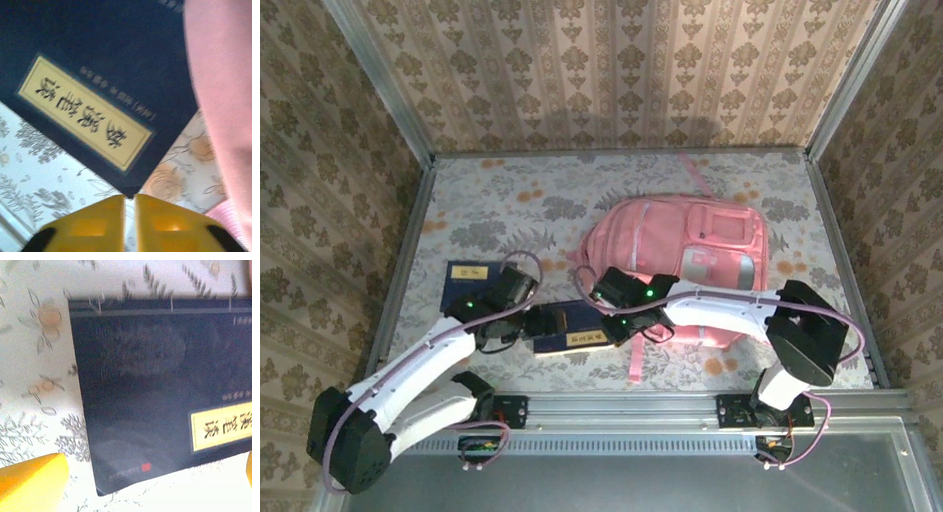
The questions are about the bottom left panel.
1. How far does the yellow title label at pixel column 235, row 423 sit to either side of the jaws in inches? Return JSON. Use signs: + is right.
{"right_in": 2.7}
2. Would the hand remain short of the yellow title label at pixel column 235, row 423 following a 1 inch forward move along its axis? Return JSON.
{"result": true}
